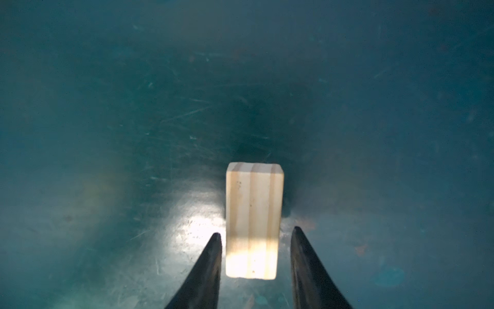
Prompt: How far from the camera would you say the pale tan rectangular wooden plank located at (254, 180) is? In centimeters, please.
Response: 8.6 centimeters

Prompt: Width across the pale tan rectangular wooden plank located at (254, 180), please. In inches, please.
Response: 1.1 inches

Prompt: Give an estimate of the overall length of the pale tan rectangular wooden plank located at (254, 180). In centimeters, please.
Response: 6.1 centimeters

